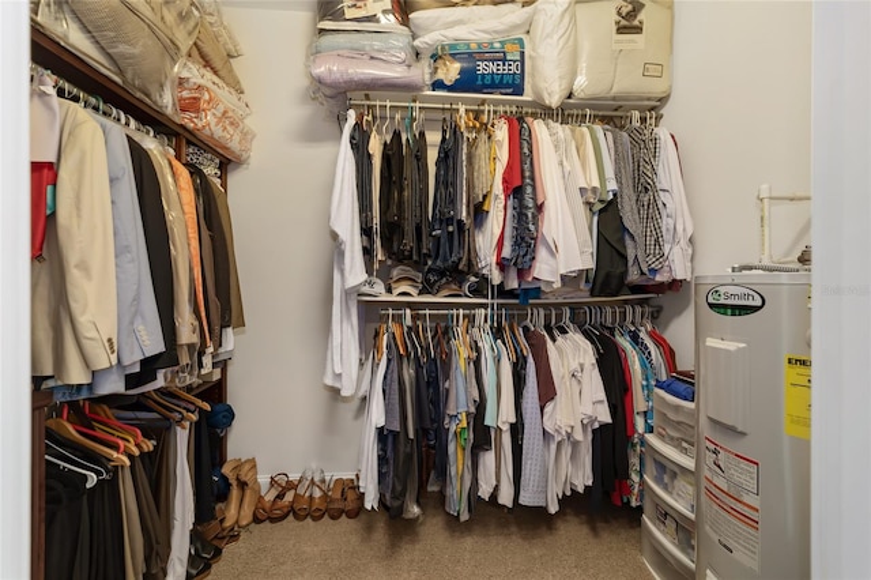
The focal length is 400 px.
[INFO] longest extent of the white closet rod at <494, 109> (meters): 1.63
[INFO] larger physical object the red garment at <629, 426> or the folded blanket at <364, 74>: red garment
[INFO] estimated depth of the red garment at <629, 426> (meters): 1.90
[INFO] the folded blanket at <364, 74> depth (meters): 1.81
